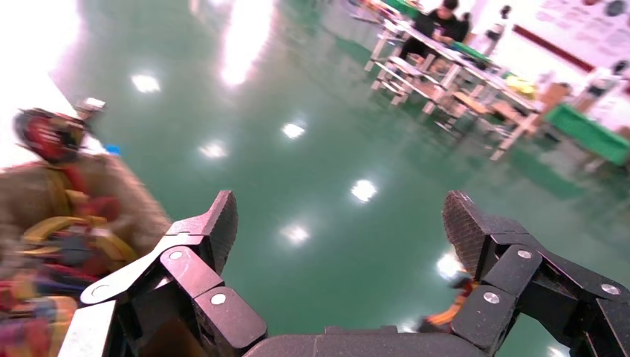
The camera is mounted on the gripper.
Query: What's the camera's distance to the point at (x=547, y=17)?
Result: The distance between the camera and the point at (x=547, y=17) comes out to 14.2ft.
Query: What's the camera's distance to the point at (x=123, y=25)?
Result: The distance between the camera and the point at (x=123, y=25) comes out to 7.7ft.
Query: What's the camera's distance to the point at (x=518, y=104)?
Result: The distance between the camera and the point at (x=518, y=104) comes out to 9.3ft.
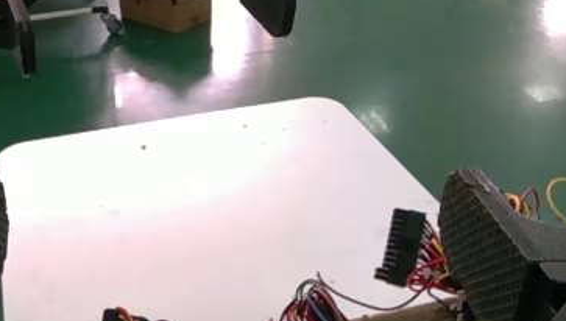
Query: What's the camera's distance to the point at (x=499, y=35)?
Result: The distance between the camera and the point at (x=499, y=35) comes out to 9.8ft.
Query: What's the camera's distance to the point at (x=281, y=122)?
Result: The distance between the camera and the point at (x=281, y=122) comes out to 3.4ft.
Query: What's the camera's distance to the point at (x=88, y=3)?
Result: The distance between the camera and the point at (x=88, y=3) comes out to 10.3ft.
